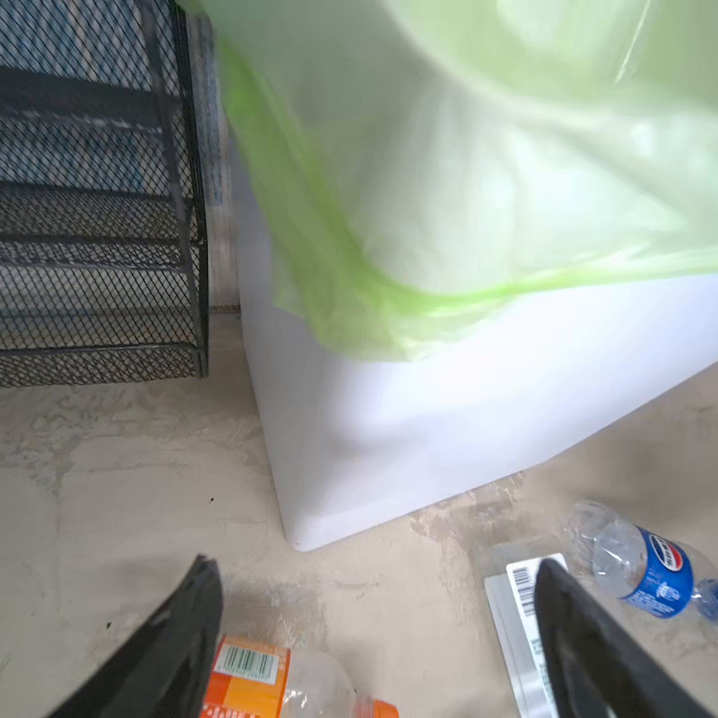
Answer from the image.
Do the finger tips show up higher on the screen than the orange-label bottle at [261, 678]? Yes.
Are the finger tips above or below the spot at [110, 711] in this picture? In the picture, the finger tips are above the spot at [110, 711].
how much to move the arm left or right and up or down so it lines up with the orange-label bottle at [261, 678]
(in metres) That's 0.060 m to the left and 0.155 m down.
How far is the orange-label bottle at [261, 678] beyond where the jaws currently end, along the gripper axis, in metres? Approx. 0.056 m.
